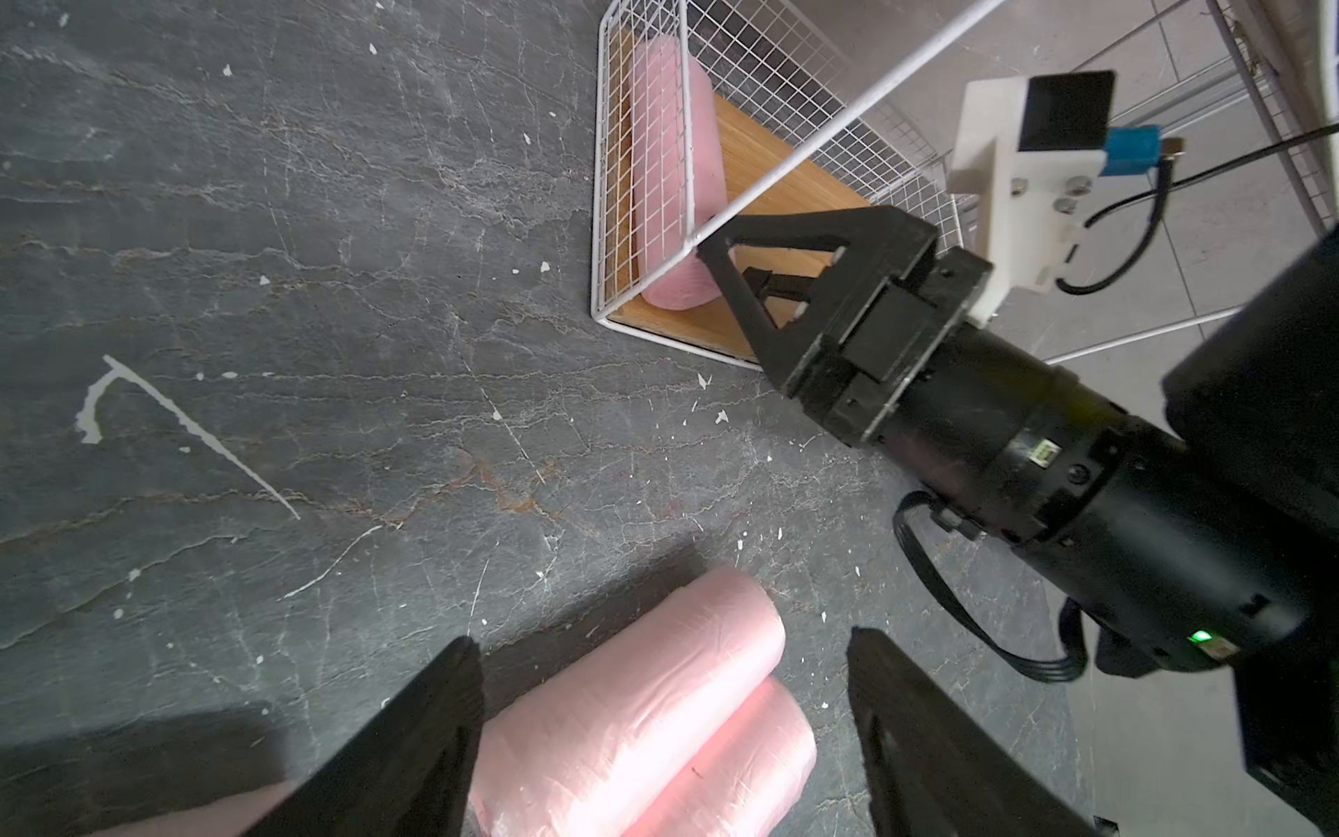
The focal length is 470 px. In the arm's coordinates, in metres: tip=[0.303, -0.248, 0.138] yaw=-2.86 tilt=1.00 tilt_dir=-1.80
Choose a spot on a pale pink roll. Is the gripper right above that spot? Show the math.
Pale pink roll: pixel (583, 751)
Where the gripper would land: (482, 626)
Offset right in the image ~ 0.024 m
Offset up in the image ~ -0.035 m
Image right, in the arm's axes = (cos(yaw), sin(yaw)) = (cos(-2.86), sin(-2.86)) = (-0.961, -0.278)
Image up, in the arm's axes = (-sin(yaw), cos(yaw)) = (0.278, -0.961)
Move = offset right * image right + offset up * image up = 0.024 * (-0.961, -0.278) + (-0.035) * (0.278, -0.961) = (-0.033, 0.027) m
New position = tip + move = (0.303, -0.248) + (-0.033, 0.027) = (0.270, -0.221) m
Distance to move = sqrt((-0.033)**2 + 0.027**2) = 0.043 m
Lined up (within 0.02 m)? 0.043 >= 0.02, so no
